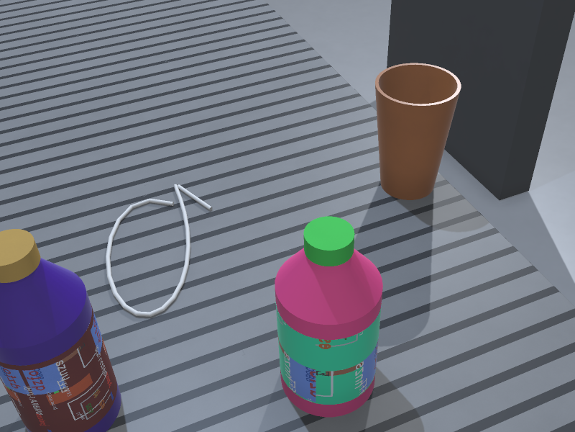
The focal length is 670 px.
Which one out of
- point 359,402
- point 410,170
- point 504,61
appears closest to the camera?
point 359,402

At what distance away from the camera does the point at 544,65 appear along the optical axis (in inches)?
62.79

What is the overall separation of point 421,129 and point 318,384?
0.809ft

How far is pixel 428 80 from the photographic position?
612 mm

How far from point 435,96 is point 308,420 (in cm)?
31.8

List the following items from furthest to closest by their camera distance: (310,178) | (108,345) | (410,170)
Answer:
1. (310,178)
2. (410,170)
3. (108,345)

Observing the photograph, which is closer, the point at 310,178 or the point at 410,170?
the point at 410,170

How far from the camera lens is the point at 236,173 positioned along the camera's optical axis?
2.213ft

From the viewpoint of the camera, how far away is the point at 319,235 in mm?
394

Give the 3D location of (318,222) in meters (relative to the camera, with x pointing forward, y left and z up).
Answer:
(0.403, -0.019, -0.004)

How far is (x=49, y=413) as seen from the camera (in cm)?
41.9

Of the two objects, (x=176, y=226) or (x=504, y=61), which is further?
(x=504, y=61)

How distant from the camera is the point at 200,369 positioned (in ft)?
1.623

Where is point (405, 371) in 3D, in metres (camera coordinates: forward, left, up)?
(0.487, -0.086, -0.113)

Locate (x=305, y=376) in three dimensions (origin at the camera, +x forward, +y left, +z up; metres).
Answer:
(0.437, -0.011, -0.104)

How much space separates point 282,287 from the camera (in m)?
0.414

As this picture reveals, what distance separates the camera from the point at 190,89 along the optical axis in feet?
2.641

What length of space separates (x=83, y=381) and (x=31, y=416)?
0.141 ft

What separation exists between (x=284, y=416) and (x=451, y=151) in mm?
1649

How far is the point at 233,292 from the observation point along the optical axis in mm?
551

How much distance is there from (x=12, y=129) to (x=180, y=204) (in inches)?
9.90

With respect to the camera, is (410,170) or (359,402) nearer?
(359,402)

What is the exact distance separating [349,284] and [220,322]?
16.4 cm
